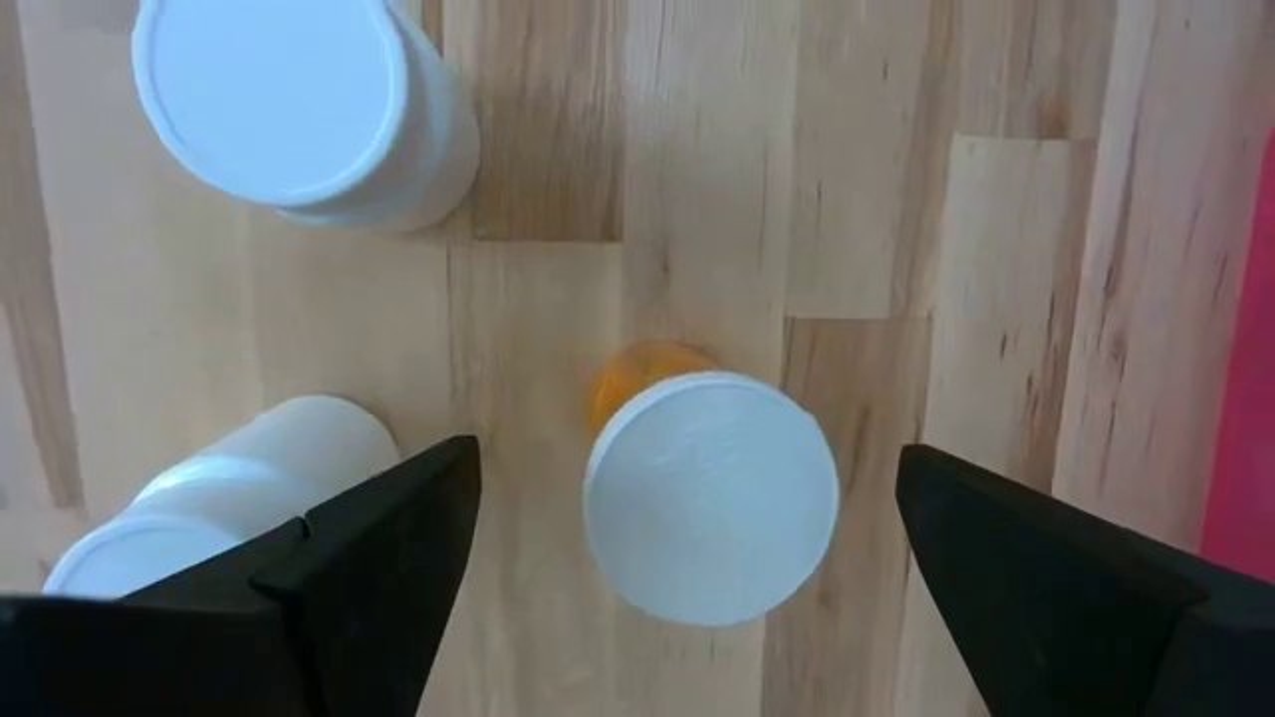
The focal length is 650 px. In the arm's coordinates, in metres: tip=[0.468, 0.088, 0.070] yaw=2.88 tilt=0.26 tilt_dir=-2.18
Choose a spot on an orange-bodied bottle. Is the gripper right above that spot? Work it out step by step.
Orange-bodied bottle: pixel (708, 494)
Where the gripper would land: (702, 478)
Offset right in the picture ≈ 0.001 m
Offset up in the picture ≈ -0.003 m
Picture right, in the arm's axes = (cos(yaw), sin(yaw)) = (cos(2.88), sin(2.88)) = (-0.966, 0.259)
Picture up, in the arm's axes = (-sin(yaw), cos(yaw)) = (-0.259, -0.966)
Move = offset right × picture right + offset up × picture up = 0.001 × (-0.966, 0.259) + (-0.003) × (-0.259, -0.966) = (0.000, 0.003) m
Target = tip + move = (0.468, 0.088) + (0.000, 0.003) = (0.468, 0.091) m
Length of the move = √(0.000² + 0.003²) = 0.003 m
Lined up (within 0.02 m)? 0.003 < 0.02, so yes
